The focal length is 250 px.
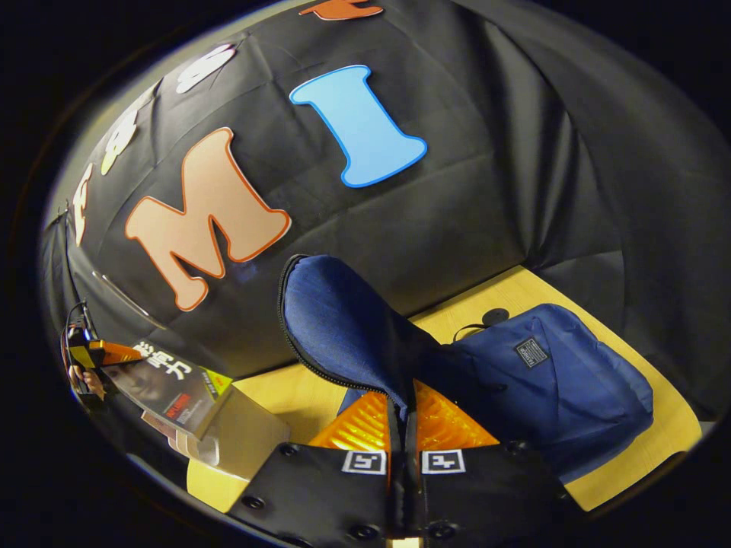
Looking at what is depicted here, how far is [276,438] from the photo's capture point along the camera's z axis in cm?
35.1

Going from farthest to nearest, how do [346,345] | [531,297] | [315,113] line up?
[531,297] → [315,113] → [346,345]

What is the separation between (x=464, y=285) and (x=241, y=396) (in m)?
0.526

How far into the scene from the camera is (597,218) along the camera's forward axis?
343mm

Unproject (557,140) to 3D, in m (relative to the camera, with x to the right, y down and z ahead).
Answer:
(0.363, -0.315, 0.299)

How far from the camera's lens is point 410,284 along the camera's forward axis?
473 mm

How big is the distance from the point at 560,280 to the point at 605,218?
211 mm

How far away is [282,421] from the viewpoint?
0.410 metres

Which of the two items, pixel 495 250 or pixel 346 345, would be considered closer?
pixel 346 345

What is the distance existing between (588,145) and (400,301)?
0.568m

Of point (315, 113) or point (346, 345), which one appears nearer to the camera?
point (346, 345)

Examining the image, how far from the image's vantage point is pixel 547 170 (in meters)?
0.343

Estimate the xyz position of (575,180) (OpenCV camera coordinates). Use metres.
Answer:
(0.422, -0.234, 0.329)

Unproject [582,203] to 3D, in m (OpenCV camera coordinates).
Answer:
(0.454, -0.182, 0.347)

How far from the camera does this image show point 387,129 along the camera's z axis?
337 millimetres

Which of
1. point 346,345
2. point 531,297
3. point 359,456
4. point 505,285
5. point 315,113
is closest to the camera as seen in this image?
point 359,456

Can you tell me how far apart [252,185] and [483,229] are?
1.433 feet

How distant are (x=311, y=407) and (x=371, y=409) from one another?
1.431 feet

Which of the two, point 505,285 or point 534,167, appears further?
point 505,285

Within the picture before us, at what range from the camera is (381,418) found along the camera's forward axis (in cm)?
9.4

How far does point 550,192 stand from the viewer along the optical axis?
364 millimetres

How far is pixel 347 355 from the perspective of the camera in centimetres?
11.5

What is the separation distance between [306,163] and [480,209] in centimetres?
32.3
